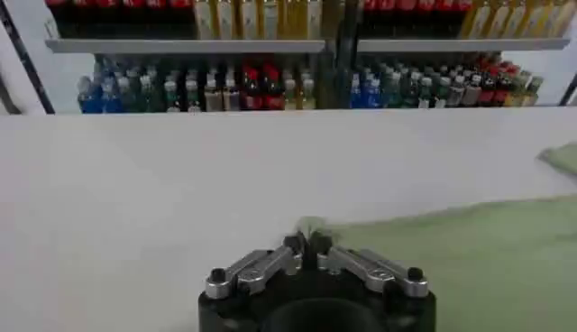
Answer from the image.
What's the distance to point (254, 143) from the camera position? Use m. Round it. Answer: 0.34m
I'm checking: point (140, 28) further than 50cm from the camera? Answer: yes
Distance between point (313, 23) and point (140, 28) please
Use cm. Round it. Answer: 57cm
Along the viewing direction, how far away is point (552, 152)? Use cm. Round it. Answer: 35cm
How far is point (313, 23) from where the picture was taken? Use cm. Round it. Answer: 102cm
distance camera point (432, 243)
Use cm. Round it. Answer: 23cm
